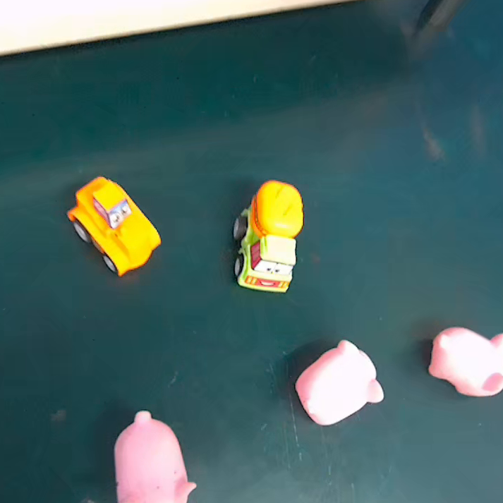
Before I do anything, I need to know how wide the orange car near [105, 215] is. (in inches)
My estimate is 1.1 inches.
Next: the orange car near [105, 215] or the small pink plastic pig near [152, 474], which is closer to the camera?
It looks like the small pink plastic pig is nearer.
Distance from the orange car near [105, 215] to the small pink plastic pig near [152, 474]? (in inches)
My estimate is 4.5 inches.
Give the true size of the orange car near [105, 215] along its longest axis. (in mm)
Around 47 millimetres, longest side.
